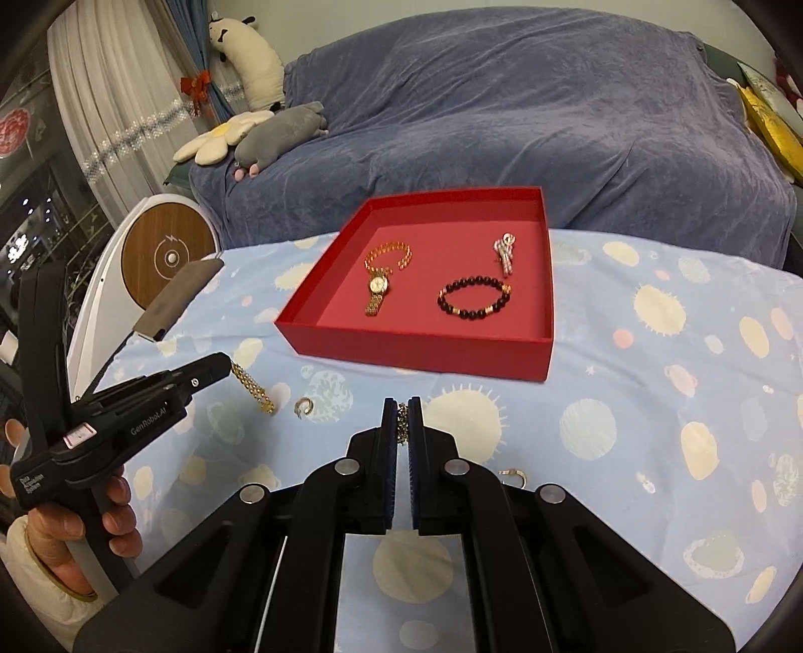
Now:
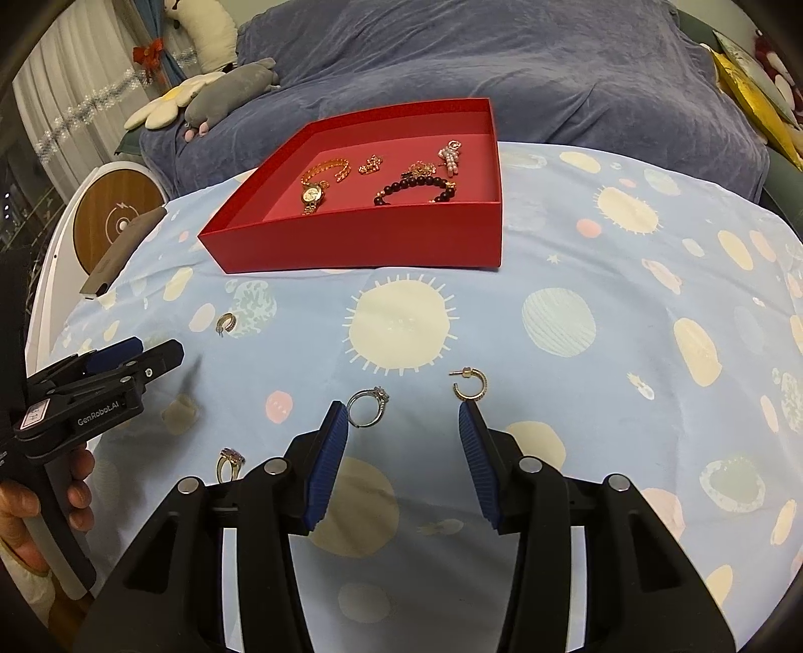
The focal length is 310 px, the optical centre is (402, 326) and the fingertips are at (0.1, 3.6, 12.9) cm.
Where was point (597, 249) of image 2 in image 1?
[628, 361]
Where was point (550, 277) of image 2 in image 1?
[585, 388]
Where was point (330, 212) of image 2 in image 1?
[404, 333]
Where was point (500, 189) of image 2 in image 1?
[552, 306]
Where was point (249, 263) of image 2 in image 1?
[321, 351]
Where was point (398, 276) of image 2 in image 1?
[461, 385]
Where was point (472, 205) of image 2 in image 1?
[531, 342]
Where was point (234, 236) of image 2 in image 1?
[310, 330]
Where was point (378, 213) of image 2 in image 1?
[448, 338]
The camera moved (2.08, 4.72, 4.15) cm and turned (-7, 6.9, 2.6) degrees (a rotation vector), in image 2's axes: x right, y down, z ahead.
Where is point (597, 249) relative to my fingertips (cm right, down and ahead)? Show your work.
Match in image 1: (628, 361)
Lens distortion: too large to triangulate
Depth by eye ≈ 18.4 cm
Right of the camera ≈ 14.0 cm
Down from the camera ≈ -5.5 cm
From the fingertips = (right, down, depth) - fingertips = (14.0, -5.5, 18.4) - (0.1, 3.6, 12.9) = (13.9, -9.1, 5.5) cm
Is that point where the fingertips would close? no
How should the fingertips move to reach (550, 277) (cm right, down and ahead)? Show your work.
Match in image 1: (585, 388)
Lens distortion: too large to triangulate
Depth by eye ≈ 18.1 cm
Right of the camera ≈ 9.5 cm
Down from the camera ≈ -3.1 cm
From the fingertips = (right, down, depth) - fingertips = (9.5, -3.1, 18.1) - (0.1, 3.6, 12.9) = (9.4, -6.7, 5.2) cm
Is that point where the fingertips would close? no
